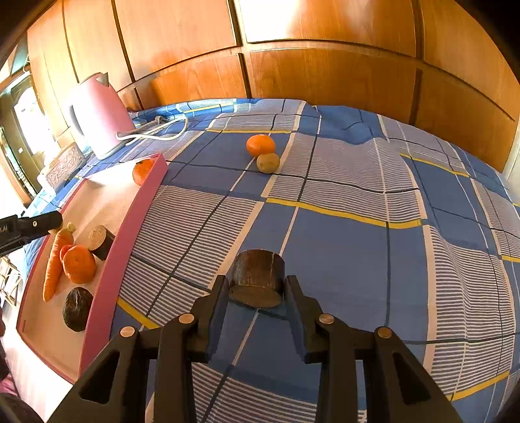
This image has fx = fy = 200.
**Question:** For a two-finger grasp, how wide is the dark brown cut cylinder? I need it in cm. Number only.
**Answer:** 3.2

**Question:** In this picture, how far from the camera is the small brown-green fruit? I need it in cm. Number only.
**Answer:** 22.2

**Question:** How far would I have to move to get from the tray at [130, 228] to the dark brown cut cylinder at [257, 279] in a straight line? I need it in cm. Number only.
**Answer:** 14.7

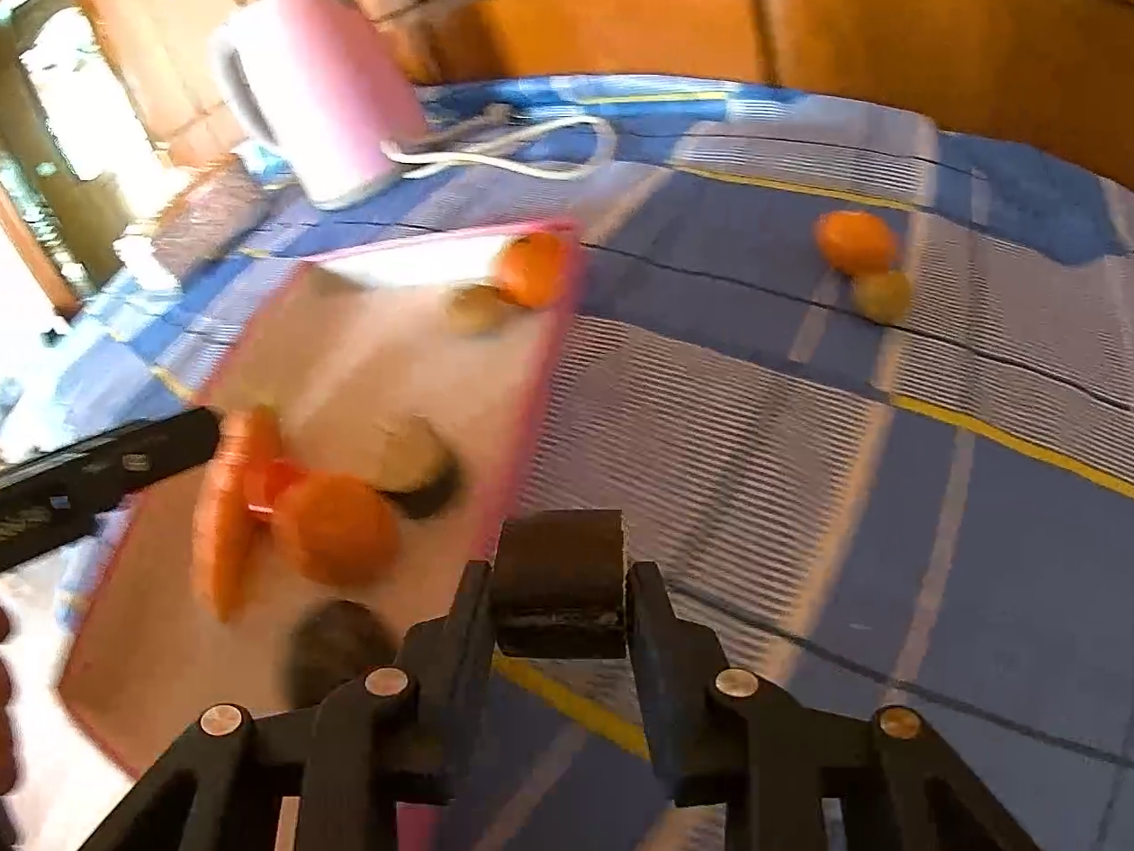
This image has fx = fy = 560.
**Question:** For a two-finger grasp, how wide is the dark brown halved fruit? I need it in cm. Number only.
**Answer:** 2.8

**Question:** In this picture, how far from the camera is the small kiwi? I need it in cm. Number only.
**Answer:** 20.6

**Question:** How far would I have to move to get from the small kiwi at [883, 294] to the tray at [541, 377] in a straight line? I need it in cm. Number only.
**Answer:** 15.3

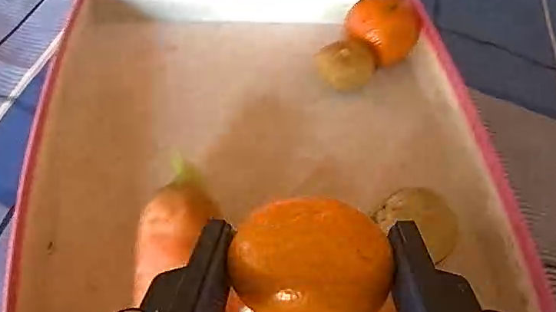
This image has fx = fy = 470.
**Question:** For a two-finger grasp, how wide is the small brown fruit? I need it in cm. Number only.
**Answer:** 2.8

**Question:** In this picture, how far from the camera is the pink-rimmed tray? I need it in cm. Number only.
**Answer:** 19.0

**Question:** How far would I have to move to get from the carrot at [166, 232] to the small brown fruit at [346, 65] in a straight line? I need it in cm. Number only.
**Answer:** 12.3

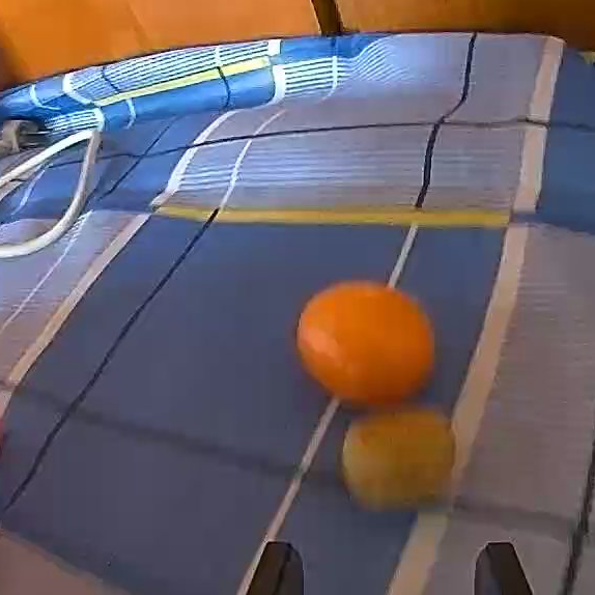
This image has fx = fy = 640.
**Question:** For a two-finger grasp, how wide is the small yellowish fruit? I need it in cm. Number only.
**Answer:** 2.8

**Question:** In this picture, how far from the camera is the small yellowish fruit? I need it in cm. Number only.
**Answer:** 15.0

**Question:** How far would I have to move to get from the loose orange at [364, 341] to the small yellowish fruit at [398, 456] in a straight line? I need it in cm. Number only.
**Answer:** 3.5

